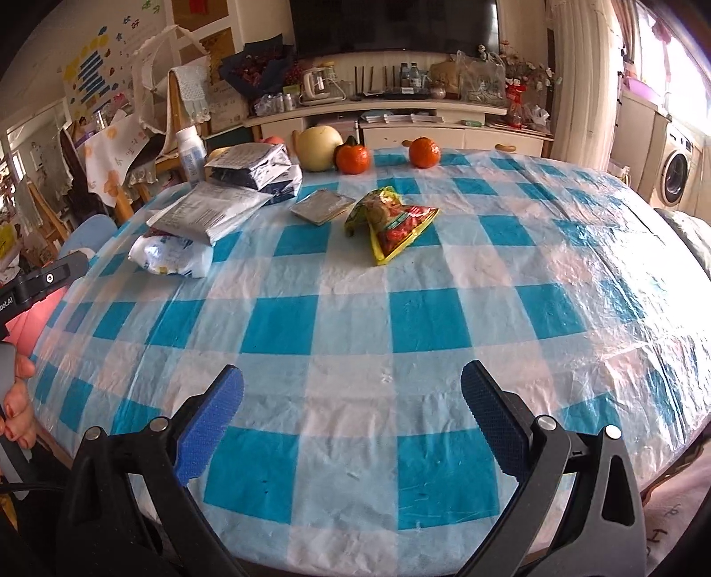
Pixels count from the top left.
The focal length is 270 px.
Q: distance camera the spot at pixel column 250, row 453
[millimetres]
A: 133 millimetres from the camera.
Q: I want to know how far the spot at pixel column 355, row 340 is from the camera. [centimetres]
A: Roughly 18.6 centimetres.
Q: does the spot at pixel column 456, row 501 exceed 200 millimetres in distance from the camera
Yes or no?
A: no
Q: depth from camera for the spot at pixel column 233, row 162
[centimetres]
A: About 29.0 centimetres from the camera.
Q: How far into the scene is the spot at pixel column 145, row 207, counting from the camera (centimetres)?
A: Its depth is about 46.5 centimetres.
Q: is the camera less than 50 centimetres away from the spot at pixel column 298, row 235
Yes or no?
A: yes
